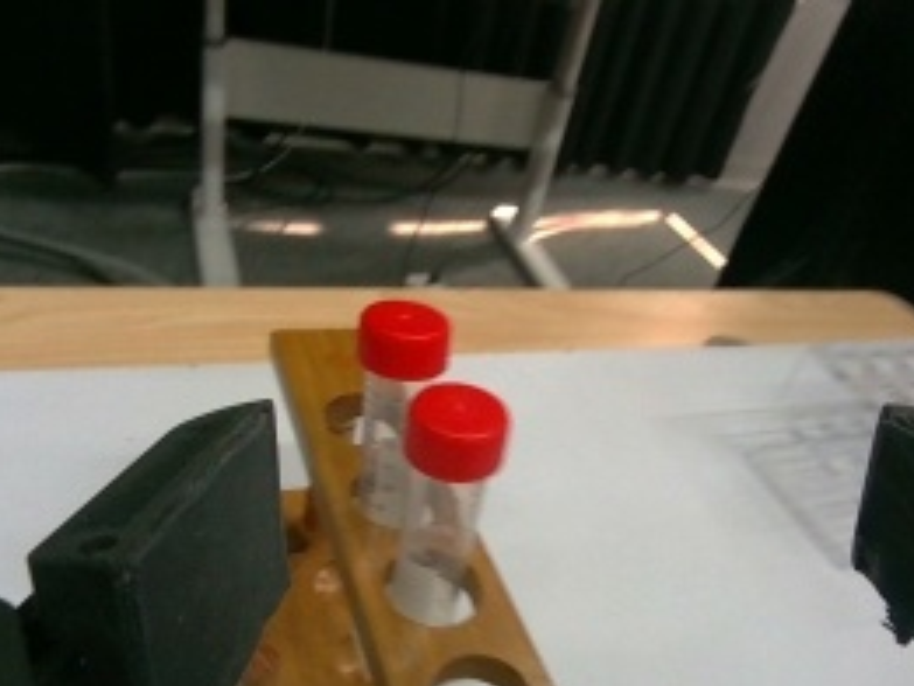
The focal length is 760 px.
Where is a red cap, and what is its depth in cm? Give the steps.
Pixel: (457, 411)
Edges: (407, 432), (506, 432)
Span in pixels = 506 - 407 = 99 px
True span ~ 1.9 cm
Depth = focal length * true span / span in pixels = 760 * 1.9 / 99 = 14.6 cm
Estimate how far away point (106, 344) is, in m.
0.372
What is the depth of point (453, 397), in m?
0.155
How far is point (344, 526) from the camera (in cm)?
18.3
